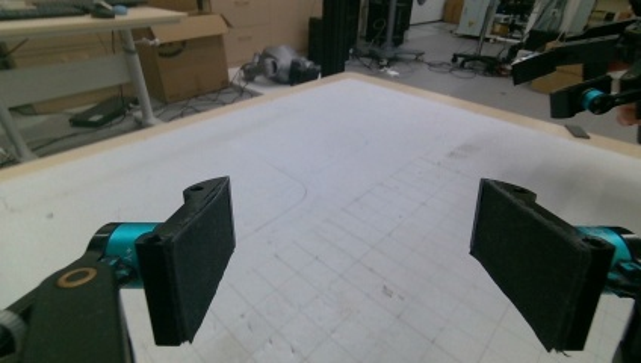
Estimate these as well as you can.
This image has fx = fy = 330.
Query: What's the camera's distance to pixel (472, 289)? Answer in a sentence.
Result: The camera's distance to pixel (472, 289) comes out to 0.23m.
Query: How far away from the viewer does pixel (257, 201) sit? Answer in a sentence.
Result: The photo places pixel (257, 201) at a depth of 0.30m.
Query: Estimate the distance from the camera to pixel (504, 168). Answer in a sentence.
Result: Measured from the camera, pixel (504, 168) is 0.37m away.
Query: Pixel (123, 17) closer than pixel (65, 139)?
Result: Yes
Query: Give the depth of pixel (145, 93) relative to the camera. Answer in a sentence.
Result: Measured from the camera, pixel (145, 93) is 1.78m away.
Query: Checking: how far is pixel (161, 120) from my camera right now? Answer in a sentence.
Result: The range from the camera to pixel (161, 120) is 2.00m.
Query: what is distance between pixel (161, 120) and pixel (145, 93)
Answer in a sentence.
Result: distance from pixel (161, 120) to pixel (145, 93) is roughly 0.25m
